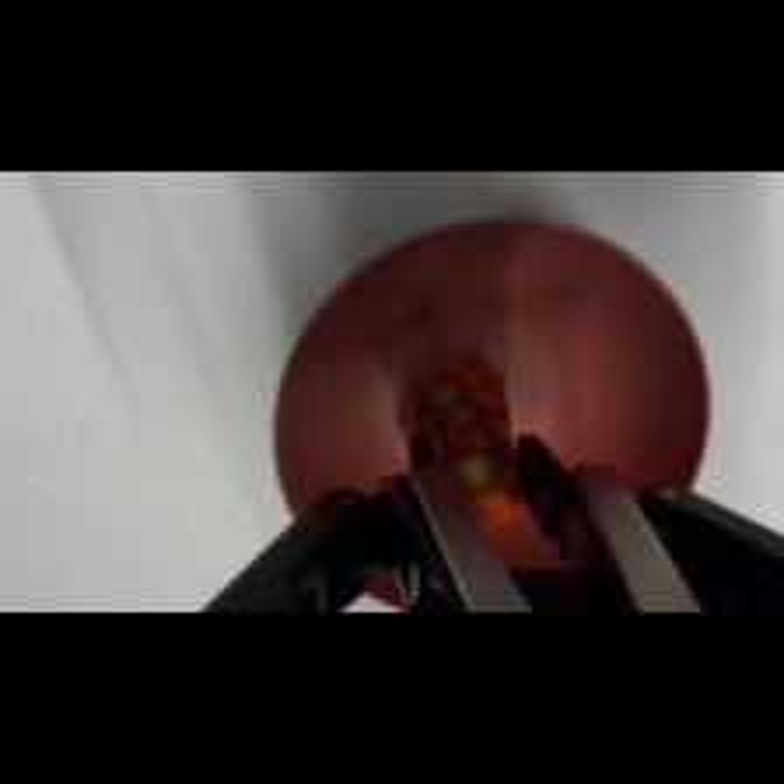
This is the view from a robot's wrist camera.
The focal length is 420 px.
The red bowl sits 0.199 m from the camera.
